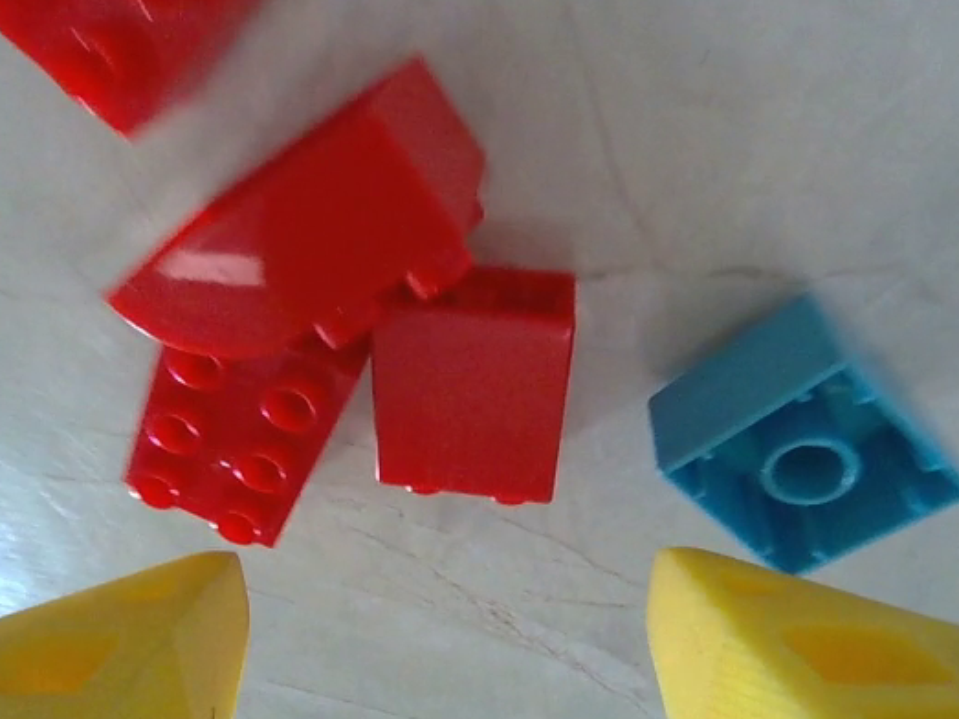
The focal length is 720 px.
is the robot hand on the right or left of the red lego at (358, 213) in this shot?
right

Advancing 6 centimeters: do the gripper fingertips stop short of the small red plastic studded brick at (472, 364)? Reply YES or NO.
NO

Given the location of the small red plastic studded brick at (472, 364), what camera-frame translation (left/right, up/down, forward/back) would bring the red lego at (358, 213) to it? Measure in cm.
1.5 centimeters to the right, then 2.0 centimeters down, then 2.4 centimeters forward

